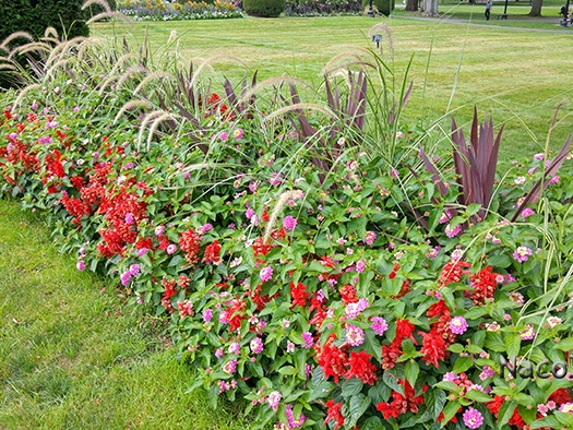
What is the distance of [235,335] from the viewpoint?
2.25 metres

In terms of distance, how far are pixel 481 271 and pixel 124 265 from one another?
1.71 m

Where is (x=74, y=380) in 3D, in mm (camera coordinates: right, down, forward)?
(-922, 720, 2433)

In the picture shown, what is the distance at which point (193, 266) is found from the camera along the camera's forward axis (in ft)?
8.66

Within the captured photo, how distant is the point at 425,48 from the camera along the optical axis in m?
13.9

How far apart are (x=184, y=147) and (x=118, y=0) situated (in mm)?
19272

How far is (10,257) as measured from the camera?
11.4 ft

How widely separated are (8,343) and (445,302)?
2048mm

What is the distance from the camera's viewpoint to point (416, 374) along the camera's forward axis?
5.57ft

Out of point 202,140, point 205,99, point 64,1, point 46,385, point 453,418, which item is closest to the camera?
point 453,418

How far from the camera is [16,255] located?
3.47 meters

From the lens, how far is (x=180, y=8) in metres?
20.9

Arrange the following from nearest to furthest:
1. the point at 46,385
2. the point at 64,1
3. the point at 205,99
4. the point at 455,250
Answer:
the point at 455,250, the point at 46,385, the point at 205,99, the point at 64,1

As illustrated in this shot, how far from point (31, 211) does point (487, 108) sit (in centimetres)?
508

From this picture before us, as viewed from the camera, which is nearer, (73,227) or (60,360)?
(60,360)

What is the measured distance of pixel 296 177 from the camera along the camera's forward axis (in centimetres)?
269

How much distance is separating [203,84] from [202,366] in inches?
90.7

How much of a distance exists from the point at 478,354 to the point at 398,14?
28619mm

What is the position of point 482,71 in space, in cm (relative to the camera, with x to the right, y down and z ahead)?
(352, -258, 1006)

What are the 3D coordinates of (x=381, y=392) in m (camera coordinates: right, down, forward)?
(0.30, 0.57, 1.79)

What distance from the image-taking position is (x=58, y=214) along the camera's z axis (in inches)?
149

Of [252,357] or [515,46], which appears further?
[515,46]

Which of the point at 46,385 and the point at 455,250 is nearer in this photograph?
the point at 455,250
